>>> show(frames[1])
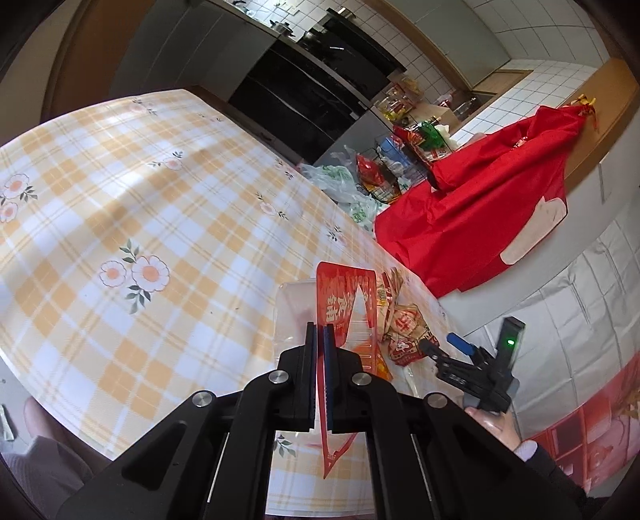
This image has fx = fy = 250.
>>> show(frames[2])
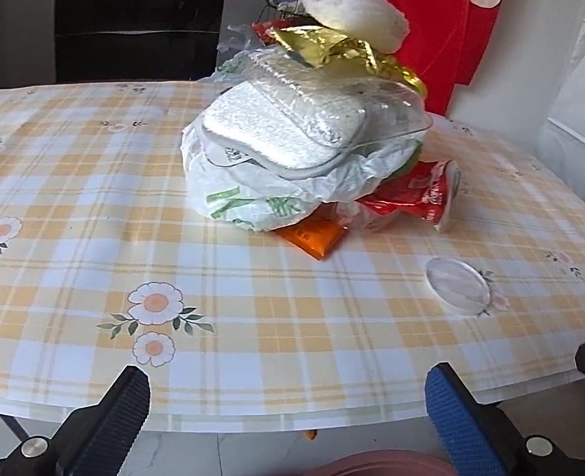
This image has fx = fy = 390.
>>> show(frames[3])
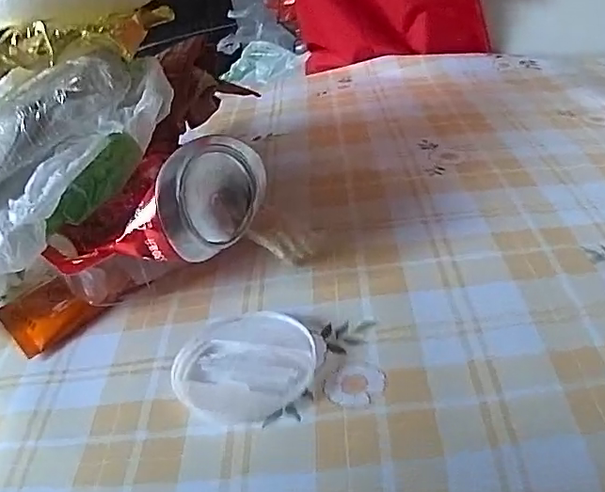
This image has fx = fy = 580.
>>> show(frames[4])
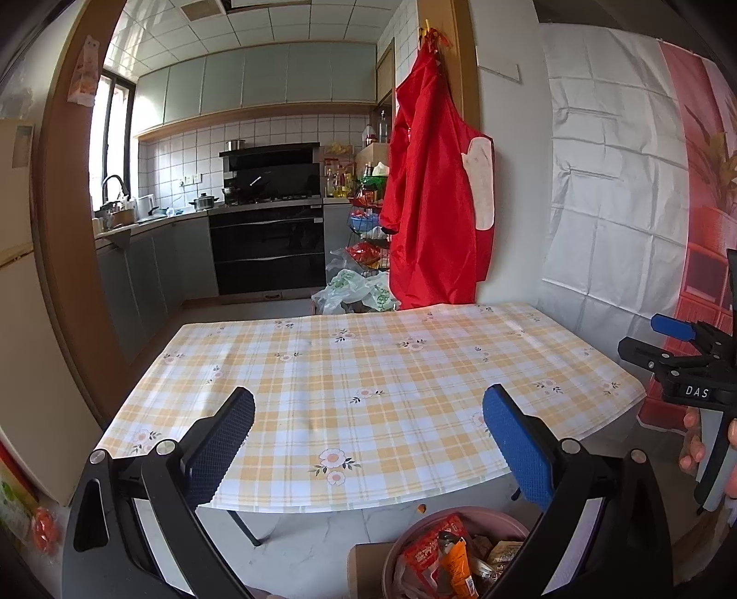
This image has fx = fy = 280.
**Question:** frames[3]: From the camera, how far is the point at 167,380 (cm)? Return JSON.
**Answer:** {"result_cm": 26.5}

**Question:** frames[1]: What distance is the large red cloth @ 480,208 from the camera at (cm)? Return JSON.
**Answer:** {"result_cm": 53.6}

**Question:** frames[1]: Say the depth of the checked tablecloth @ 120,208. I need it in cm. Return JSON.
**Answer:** {"result_cm": 19.2}

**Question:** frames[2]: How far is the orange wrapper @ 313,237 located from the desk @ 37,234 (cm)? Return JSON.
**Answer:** {"result_cm": 23.9}

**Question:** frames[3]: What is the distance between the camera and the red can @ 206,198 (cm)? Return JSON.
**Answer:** {"result_cm": 27.3}

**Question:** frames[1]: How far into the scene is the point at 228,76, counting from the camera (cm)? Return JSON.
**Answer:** {"result_cm": 139.8}

